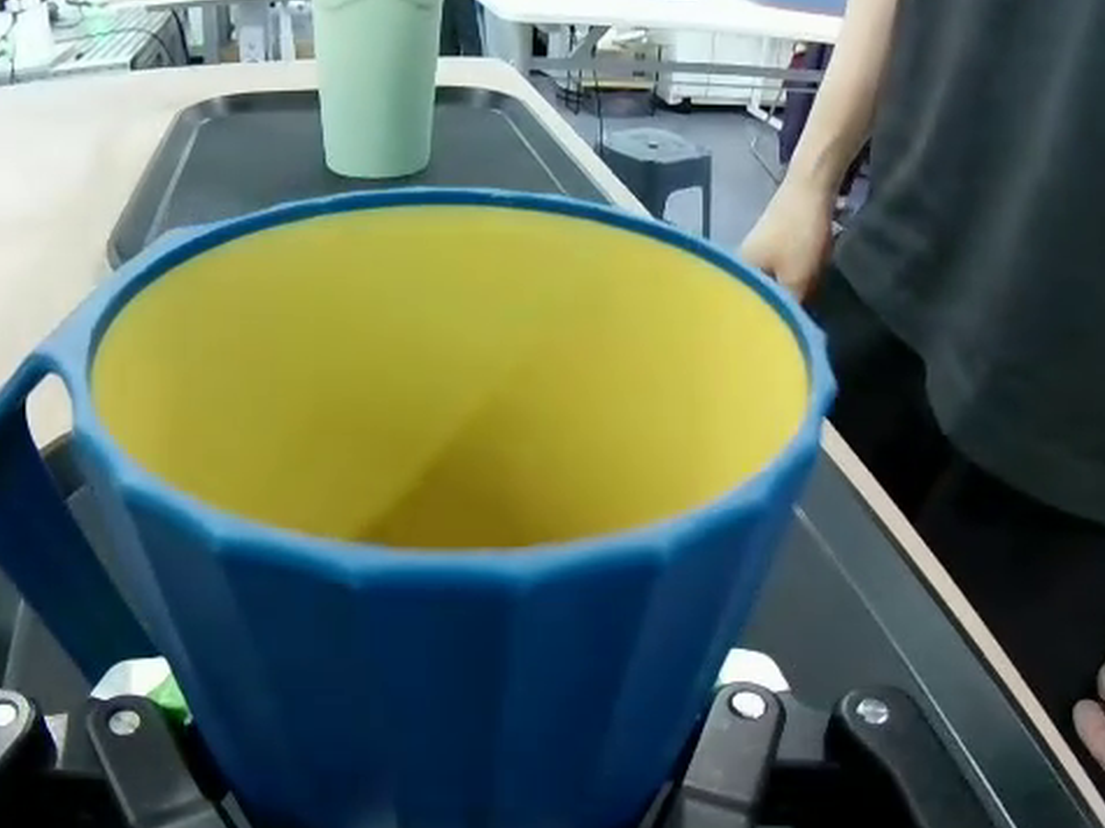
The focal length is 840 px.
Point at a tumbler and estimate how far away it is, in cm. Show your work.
Location: (375, 43)
Opposite edges: (315, 45), (438, 45)
Size in pixels = 438 - 315 = 123 px
Physical size ≈ 7.4 cm
Depth = focal length · physical size / size in pixels = 840 · 7.4 / 123 = 50.5 cm
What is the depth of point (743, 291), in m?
0.100
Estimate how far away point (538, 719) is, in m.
0.065
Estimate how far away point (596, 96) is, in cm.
341.4
